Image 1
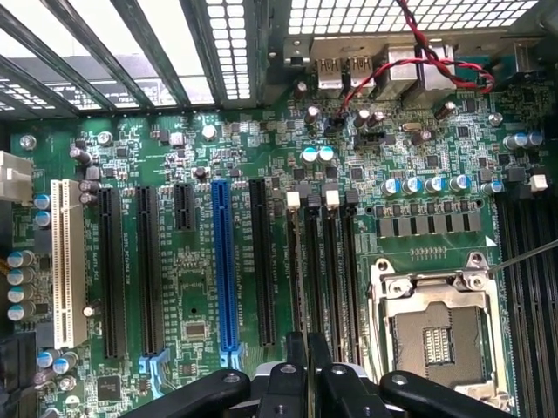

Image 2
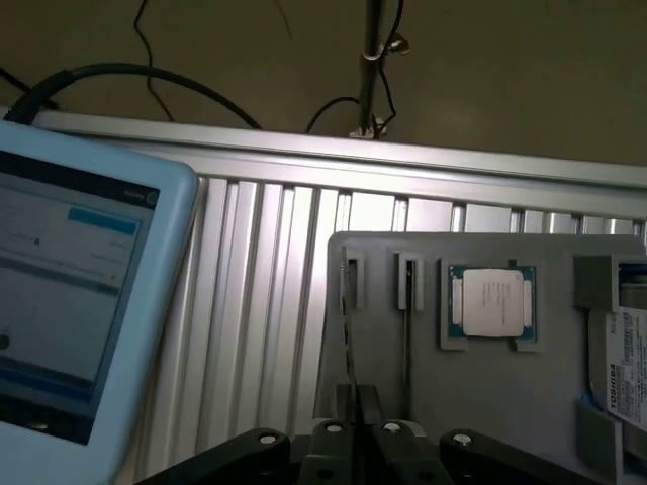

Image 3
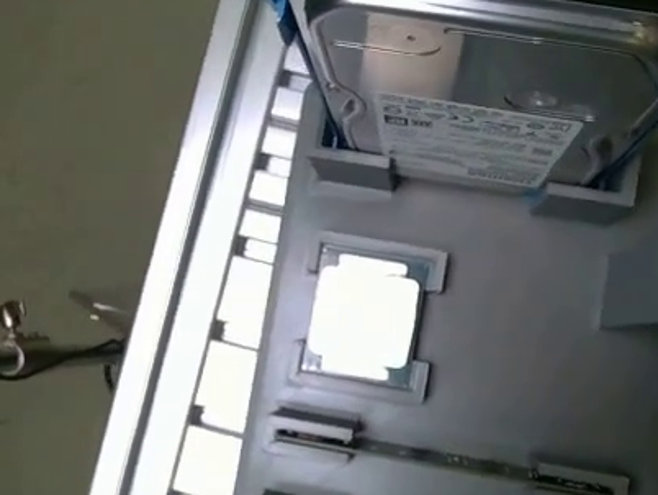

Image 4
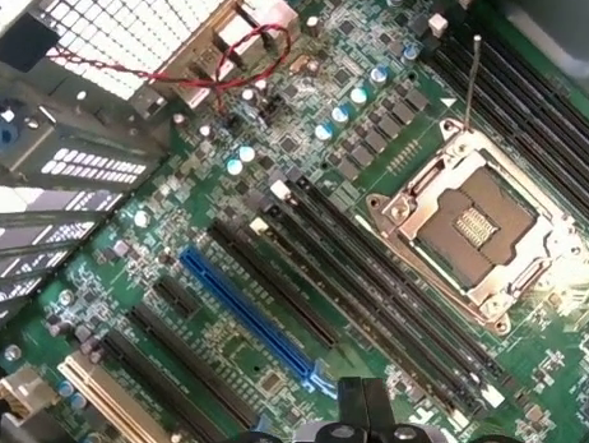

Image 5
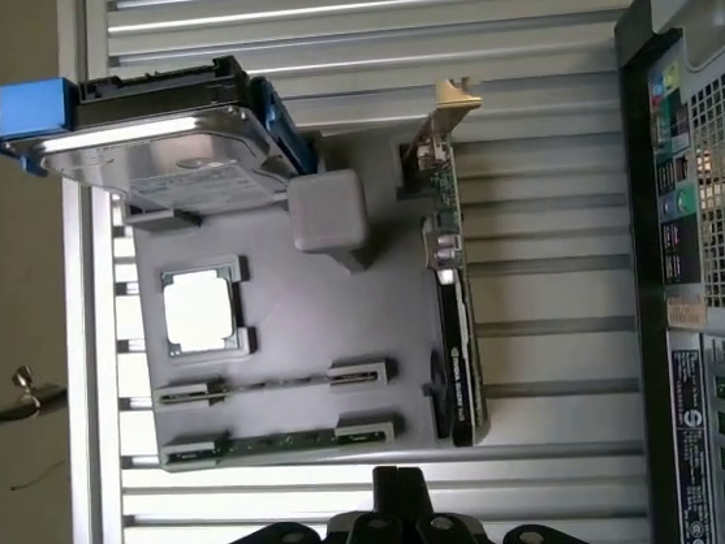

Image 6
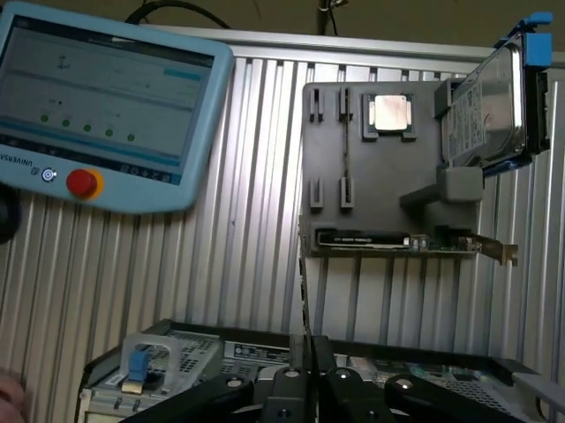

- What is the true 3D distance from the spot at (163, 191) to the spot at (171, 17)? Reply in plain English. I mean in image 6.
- Approximately 98.4 centimetres.
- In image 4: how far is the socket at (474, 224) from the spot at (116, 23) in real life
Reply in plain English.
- Just about 19.3 centimetres.
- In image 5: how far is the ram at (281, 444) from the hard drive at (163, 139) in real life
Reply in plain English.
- Close to 19.6 centimetres.
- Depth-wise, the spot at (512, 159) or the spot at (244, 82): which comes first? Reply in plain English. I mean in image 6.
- Pretty sure it's the spot at (512, 159).
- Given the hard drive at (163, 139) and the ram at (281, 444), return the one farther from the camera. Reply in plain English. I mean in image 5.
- I think the ram.
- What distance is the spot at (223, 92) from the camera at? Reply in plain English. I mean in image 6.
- The camera is 41.7 centimetres from the spot at (223, 92).
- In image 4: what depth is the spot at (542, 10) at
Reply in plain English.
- I'd estimate 23.8 centimetres.
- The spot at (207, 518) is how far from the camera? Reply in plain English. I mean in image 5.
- Looks like 33.7 centimetres.
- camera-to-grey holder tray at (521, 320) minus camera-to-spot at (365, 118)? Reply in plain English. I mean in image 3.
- Around 5.2 centimetres, I think.
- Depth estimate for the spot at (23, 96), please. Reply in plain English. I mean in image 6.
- The depth is 42.5 centimetres.
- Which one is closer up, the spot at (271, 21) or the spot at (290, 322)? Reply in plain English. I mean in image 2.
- The spot at (290, 322) is closer to the camera.
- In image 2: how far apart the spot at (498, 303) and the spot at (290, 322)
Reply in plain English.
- approx 13.6 centimetres
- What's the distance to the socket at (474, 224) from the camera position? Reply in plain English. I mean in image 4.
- The socket at (474, 224) sits about 26.0 centimetres away.
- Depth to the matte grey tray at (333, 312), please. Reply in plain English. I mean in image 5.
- 33.0 centimetres from the camera.
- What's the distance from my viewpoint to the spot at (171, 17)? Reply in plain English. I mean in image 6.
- Roughly 112.7 centimetres from the viewpoint.
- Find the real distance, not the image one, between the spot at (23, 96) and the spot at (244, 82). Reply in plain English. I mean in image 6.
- approx 27.3 centimetres
